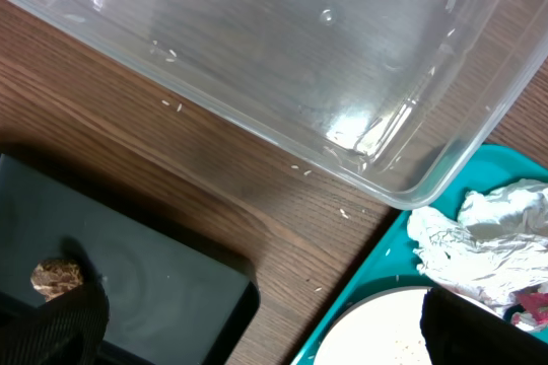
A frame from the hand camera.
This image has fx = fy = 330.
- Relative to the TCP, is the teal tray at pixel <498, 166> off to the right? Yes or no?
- yes
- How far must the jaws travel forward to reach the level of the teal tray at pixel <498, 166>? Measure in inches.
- 6.8 in
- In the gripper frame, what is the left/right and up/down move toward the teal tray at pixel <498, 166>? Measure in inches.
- right 7.4 in; down 1.3 in
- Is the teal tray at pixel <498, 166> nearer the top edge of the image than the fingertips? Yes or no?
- yes
